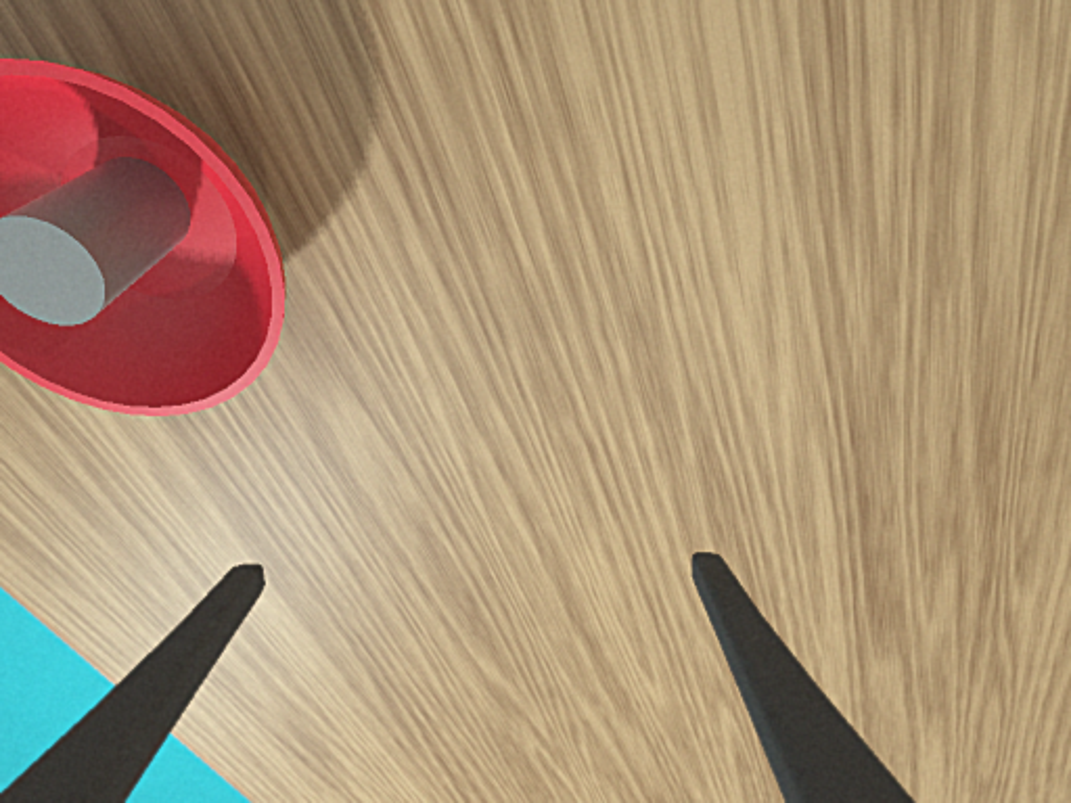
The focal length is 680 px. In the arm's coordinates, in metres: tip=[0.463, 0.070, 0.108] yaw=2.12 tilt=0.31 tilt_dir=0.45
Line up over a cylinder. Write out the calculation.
Cylinder: pixel (90, 239)
Going straight down, the gripper lands at: (509, 286)
Error right in the image: about -0.086 m
Error up in the image: about 0.033 m
Image right, in the arm's axes = (cos(yaw), sin(yaw)) = (cos(2.12), sin(2.12)) = (-0.522, 0.853)
Image up, in the arm's axes = (-sin(yaw), cos(yaw)) = (-0.853, -0.522)
Move = error right * image right + error up * image up = -0.086 * (-0.522, 0.853) + 0.033 * (-0.853, -0.522) = (0.017, -0.091) m
Target = tip + move = (0.463, 0.070) + (0.017, -0.091) = (0.480, -0.021) m
Length of the move = sqrt(0.017^2 + (-0.091)^2) = 0.093 m
Lined up to begin with (within 0.02 m)? 0.093 >= 0.02, so no
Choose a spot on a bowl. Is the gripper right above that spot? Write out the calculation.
Bowl: pixel (178, 306)
Going straight down, the gripper lands at: (509, 286)
Error right in the image: about -0.097 m
Error up in the image: about -0.003 m
Image right, in the arm's axes = (cos(yaw), sin(yaw)) = (cos(2.12), sin(2.12)) = (-0.522, 0.853)
Image up, in the arm's axes = (-sin(yaw), cos(yaw)) = (-0.853, -0.522)
Move = error right * image right + error up * image up = -0.097 * (-0.522, 0.853) + (-0.003) * (-0.853, -0.522) = (0.053, -0.081) m
Target = tip + move = (0.463, 0.070) + (0.053, -0.081) = (0.516, -0.011) m
Length of the move = sqrt(0.053^2 + (-0.081)^2) = 0.097 m
Lined up (within 0.02 m)? 0.097 >= 0.02, so no
